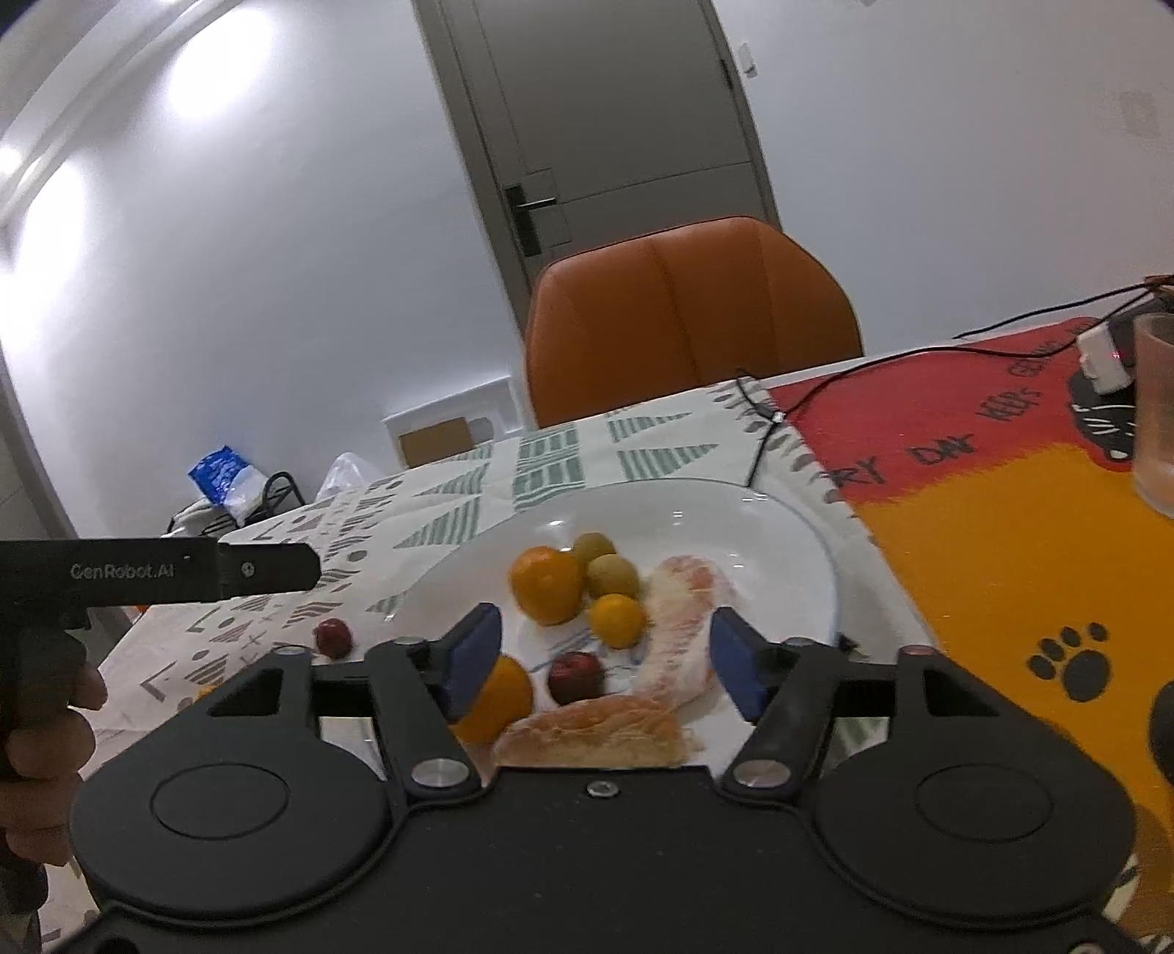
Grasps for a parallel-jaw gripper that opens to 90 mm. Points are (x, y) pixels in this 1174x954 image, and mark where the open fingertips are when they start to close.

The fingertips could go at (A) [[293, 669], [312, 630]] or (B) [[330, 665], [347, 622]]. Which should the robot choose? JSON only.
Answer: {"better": "B", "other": "misses"}

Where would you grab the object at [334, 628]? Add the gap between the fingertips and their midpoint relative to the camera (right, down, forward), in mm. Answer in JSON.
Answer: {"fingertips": [[305, 655], [371, 628]], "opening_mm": 52, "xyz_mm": [-167, 99, 306]}

